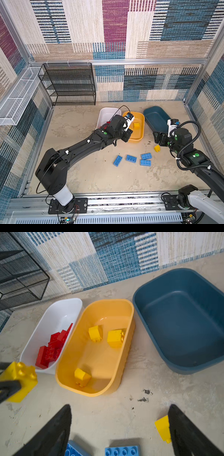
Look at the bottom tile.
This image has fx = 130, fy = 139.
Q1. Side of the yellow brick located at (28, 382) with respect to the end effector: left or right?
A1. Left

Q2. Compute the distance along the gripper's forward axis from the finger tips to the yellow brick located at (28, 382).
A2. Around 7.2cm

